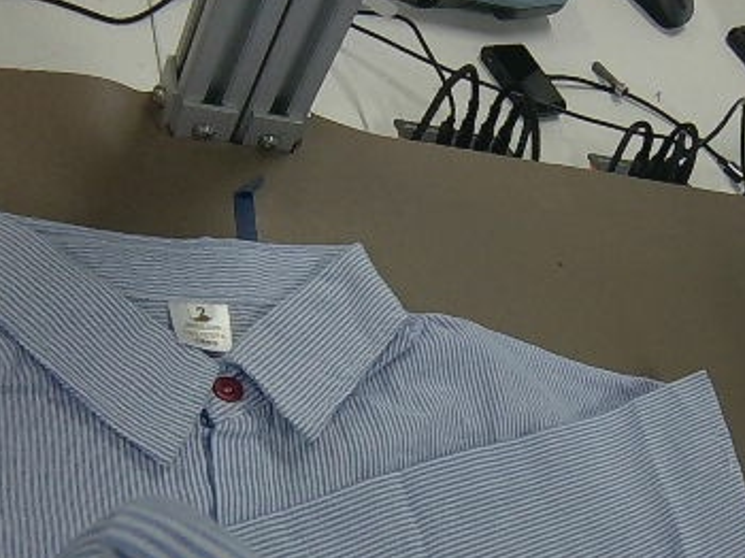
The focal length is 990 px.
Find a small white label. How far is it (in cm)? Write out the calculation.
Location: (201, 324)
Opposite edges: (173, 327), (230, 327)
Apparent size = 230 - 173 = 57 px
True size: about 2.4 cm
Depth = focal length * true size / apparent size = 990 * 2.4 / 57 = 41.7 cm
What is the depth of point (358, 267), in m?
0.47
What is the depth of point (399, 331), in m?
0.47
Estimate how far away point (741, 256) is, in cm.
65.1
